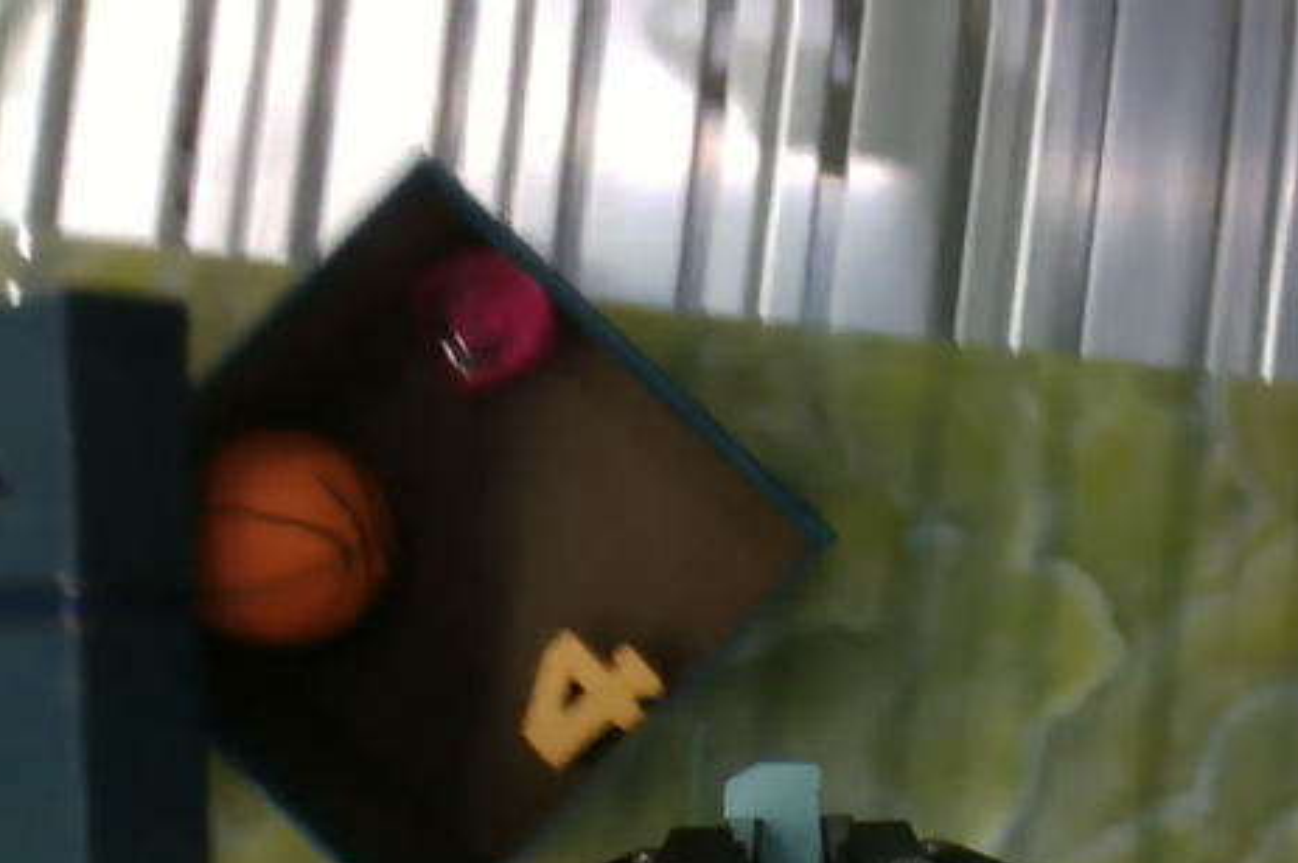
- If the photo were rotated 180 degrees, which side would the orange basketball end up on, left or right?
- right
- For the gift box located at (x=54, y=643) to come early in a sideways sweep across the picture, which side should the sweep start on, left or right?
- left
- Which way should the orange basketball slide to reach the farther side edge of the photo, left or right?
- right
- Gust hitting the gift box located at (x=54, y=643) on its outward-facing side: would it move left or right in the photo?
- right
